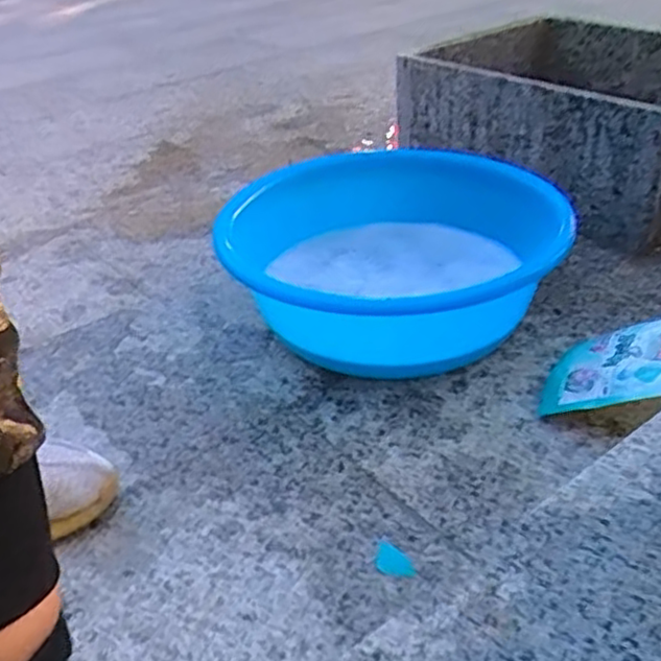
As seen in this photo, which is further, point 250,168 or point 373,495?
point 250,168

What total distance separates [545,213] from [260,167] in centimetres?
58.3

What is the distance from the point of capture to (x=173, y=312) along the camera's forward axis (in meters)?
0.91

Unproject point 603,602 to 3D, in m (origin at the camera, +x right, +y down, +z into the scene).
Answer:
(0.163, 0.163, 0.447)

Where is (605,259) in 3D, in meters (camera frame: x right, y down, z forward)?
(0.347, -0.090, 0.943)

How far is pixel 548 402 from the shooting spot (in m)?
0.70

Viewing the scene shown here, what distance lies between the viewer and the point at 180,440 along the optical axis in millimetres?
715

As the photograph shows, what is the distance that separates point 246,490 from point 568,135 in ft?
2.16

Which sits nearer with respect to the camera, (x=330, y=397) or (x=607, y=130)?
(x=330, y=397)

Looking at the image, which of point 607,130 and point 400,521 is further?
point 607,130

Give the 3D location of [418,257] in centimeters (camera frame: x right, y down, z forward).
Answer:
(11.0, -9.2, 93.6)

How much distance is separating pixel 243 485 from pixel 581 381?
0.33 meters

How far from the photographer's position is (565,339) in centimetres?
81.0

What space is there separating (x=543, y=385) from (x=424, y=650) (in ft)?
1.22

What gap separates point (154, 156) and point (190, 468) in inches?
32.83

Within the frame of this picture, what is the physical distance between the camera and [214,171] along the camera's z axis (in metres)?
1.29

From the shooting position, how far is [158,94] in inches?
66.91

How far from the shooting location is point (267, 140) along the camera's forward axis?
1.39 meters

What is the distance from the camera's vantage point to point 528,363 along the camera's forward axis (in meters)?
0.78

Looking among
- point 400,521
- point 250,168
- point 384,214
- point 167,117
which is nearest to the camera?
point 400,521

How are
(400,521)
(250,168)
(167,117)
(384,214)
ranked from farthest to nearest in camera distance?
(167,117), (250,168), (384,214), (400,521)

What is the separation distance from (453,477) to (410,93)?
729 mm

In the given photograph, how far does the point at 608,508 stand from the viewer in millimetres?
508
